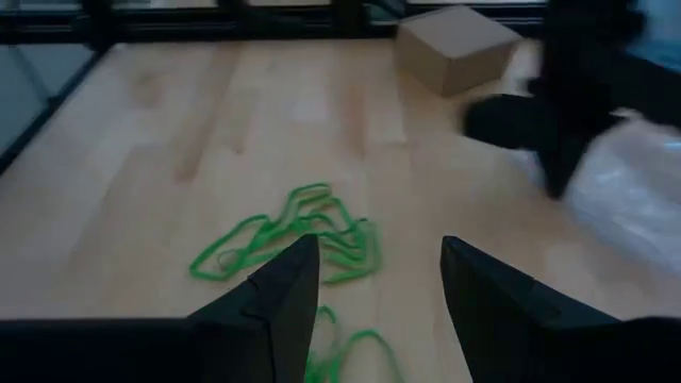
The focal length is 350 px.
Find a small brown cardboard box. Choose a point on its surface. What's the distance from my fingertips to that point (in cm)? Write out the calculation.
Where the fingertips would meet: pixel (377, 252), depth ~ 10.9 cm
Small brown cardboard box: pixel (454, 47), depth ~ 39.4 cm
Forward = object depth - fingertip depth = 39.4 - 10.9 = 28.5 cm
Right of the fingertips ~ 11.6 cm
Down from the fingertips ~ -18.5 cm
Total distance = sqrt(forward**2 + right**2 + down**2) = sqrt(28.5**2 + 11.6**2 + (-18.5)**2) = 35.9 cm
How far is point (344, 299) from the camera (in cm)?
26.2
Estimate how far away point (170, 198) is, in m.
0.327
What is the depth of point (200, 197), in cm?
32.7
